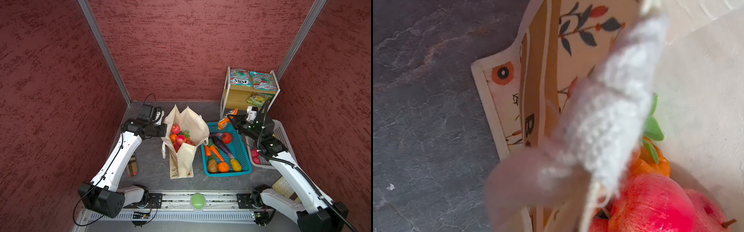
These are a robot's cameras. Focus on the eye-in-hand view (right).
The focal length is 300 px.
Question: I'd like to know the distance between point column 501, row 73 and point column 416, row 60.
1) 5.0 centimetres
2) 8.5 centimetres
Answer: 2)

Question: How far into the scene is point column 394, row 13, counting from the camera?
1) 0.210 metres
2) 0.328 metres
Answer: 2)

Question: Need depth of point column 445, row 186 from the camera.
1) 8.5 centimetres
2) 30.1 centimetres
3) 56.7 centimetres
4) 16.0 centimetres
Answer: 2)

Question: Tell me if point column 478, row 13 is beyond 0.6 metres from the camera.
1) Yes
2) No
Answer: 2)

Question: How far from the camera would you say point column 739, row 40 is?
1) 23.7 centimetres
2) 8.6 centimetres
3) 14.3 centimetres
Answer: 1)

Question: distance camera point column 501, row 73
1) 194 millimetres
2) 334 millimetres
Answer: 2)

